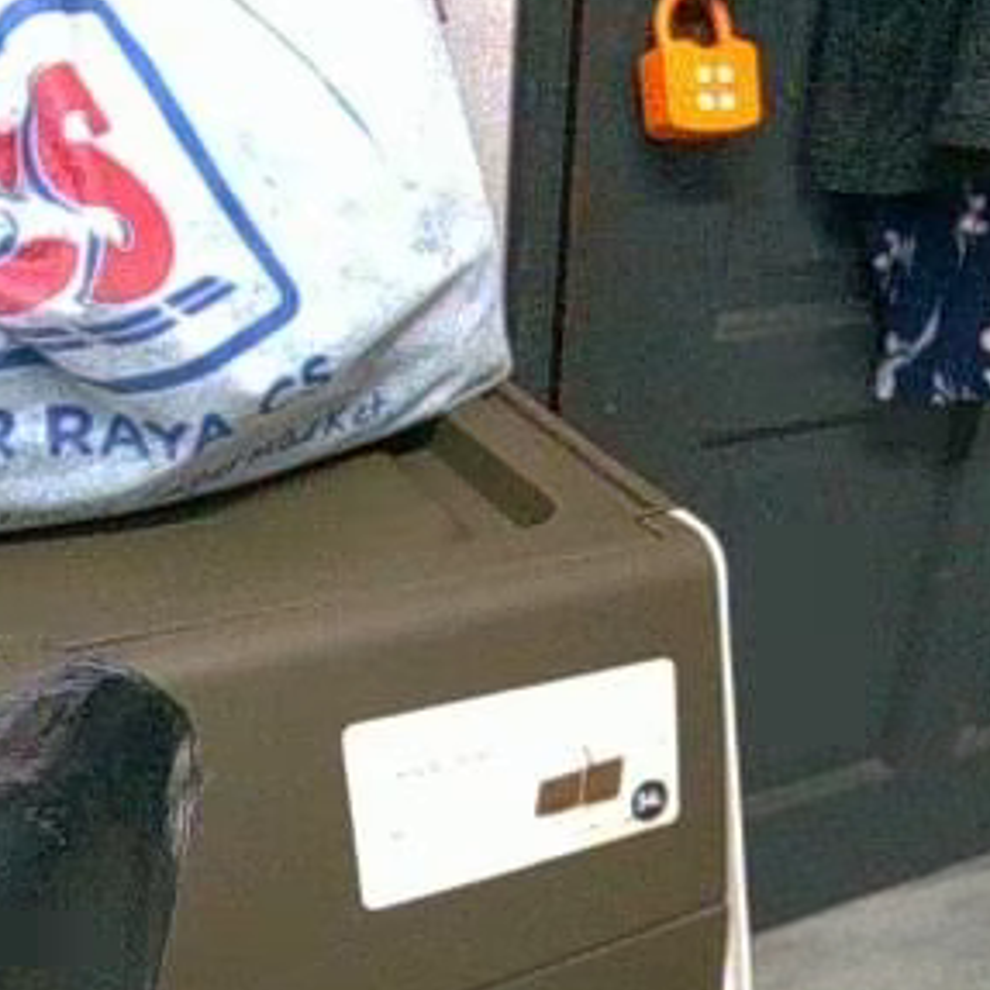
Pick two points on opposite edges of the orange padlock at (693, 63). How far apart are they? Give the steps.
Actual size ≈ 6.6 cm
Endpoints: (639, 63), (757, 63)
Apparent size = 757 − 639 = 118 px
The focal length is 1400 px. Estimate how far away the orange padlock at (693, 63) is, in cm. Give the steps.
Depth = focal length × actual size / apparent size = 1400 × 6.6 / 118 = 78.3 cm
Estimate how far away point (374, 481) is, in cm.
44.4
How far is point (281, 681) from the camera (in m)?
0.332
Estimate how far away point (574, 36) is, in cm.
75.4
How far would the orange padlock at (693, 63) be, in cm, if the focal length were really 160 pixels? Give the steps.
Depth = focal length × actual size / apparent size = 160 × 6.6 / 118 = 8.9 cm
